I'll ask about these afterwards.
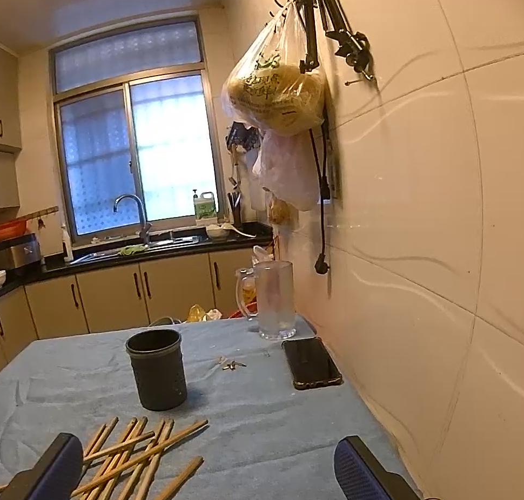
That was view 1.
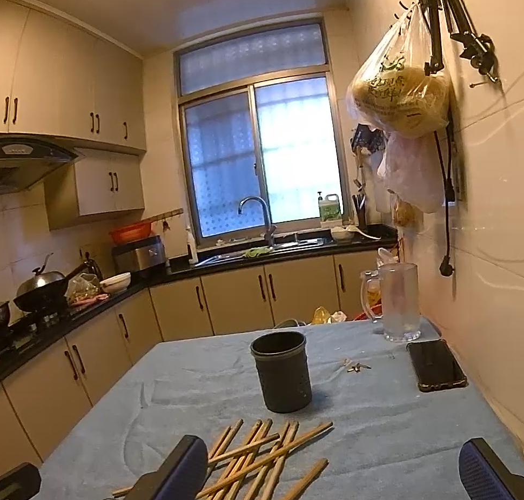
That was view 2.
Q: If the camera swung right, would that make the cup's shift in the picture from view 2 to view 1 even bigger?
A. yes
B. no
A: A
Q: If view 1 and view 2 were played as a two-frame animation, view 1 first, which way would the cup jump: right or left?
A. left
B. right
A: B
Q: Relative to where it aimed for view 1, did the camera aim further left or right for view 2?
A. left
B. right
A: A
